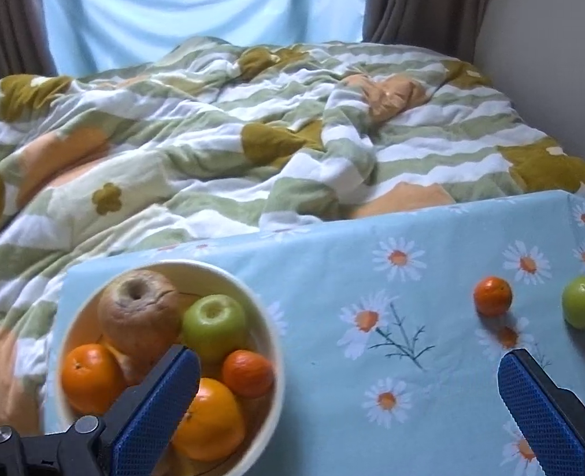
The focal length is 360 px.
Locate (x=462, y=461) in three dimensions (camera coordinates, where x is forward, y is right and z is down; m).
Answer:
(0.207, 0.122, 0.170)

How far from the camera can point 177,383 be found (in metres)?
0.098

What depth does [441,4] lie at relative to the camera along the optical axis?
1.093 m

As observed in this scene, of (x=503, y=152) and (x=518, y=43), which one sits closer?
(x=503, y=152)

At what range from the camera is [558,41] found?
0.715 metres

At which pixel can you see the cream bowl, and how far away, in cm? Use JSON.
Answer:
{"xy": [260, 423], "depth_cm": 21.8}

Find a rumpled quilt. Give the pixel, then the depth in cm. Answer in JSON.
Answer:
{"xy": [192, 148], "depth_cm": 69.5}

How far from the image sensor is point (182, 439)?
0.194 meters

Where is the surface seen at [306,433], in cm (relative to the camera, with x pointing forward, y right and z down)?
(23.6, 0.6, 14.4)

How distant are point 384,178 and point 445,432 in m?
0.529

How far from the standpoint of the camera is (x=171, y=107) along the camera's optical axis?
806mm

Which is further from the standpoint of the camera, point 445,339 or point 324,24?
point 324,24

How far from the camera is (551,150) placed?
1.886 ft

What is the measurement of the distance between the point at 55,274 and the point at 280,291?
0.520 m

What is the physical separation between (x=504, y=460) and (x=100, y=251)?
68.0 cm

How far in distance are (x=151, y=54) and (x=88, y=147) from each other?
0.756 meters

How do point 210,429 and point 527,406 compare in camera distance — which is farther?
point 210,429

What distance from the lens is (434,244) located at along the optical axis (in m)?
0.340

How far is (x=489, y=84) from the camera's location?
0.959 metres
